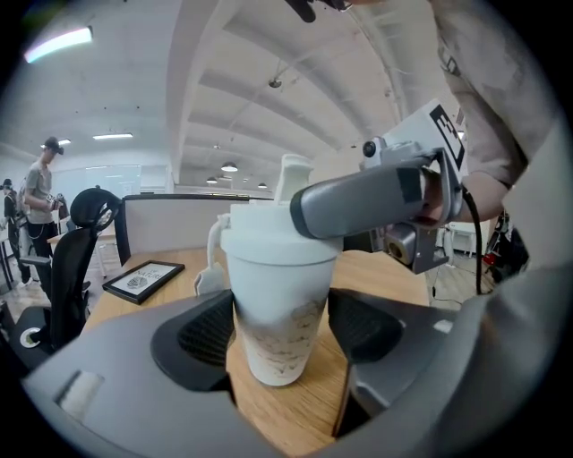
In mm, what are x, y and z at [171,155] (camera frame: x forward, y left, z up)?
(2401, 2640, 1697)

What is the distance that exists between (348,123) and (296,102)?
6.015 ft

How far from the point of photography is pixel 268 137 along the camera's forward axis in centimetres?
462.1

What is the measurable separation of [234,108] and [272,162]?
13.261 feet

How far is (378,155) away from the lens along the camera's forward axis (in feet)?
0.359

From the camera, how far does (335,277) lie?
1.270ft

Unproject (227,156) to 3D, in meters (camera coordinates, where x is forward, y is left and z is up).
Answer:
(5.641, 2.618, 3.342)

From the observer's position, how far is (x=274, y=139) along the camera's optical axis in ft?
15.842

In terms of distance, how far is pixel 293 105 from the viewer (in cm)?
297.7

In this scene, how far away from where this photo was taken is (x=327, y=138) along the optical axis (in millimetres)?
4565

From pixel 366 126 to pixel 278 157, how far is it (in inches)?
167.17

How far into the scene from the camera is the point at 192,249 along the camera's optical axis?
0.568 meters

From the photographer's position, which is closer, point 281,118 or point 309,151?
point 281,118

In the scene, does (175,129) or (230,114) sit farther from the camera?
(230,114)

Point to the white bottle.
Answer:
(272, 267)

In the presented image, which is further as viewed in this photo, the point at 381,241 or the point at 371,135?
the point at 371,135

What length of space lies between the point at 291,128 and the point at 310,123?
674 mm

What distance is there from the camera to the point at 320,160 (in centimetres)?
618.4
